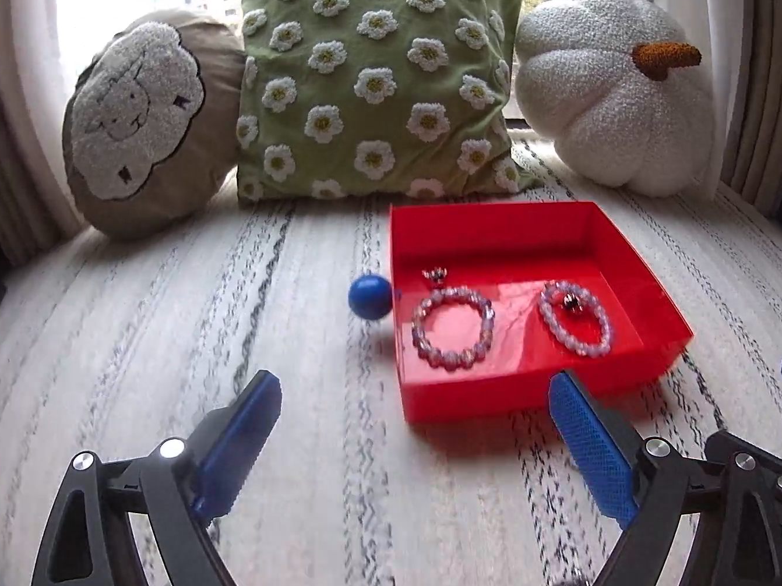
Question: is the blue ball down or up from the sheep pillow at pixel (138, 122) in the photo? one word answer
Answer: down

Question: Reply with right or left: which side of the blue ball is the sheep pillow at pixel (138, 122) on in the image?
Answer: left

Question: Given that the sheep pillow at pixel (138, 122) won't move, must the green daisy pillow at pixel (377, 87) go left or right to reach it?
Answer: left

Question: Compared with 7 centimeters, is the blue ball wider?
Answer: nope

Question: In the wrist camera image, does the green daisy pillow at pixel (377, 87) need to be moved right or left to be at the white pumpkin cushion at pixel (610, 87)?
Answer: right

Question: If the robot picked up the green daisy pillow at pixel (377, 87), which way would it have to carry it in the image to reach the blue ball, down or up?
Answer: down

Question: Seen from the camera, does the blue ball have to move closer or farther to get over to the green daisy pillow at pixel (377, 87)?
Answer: farther

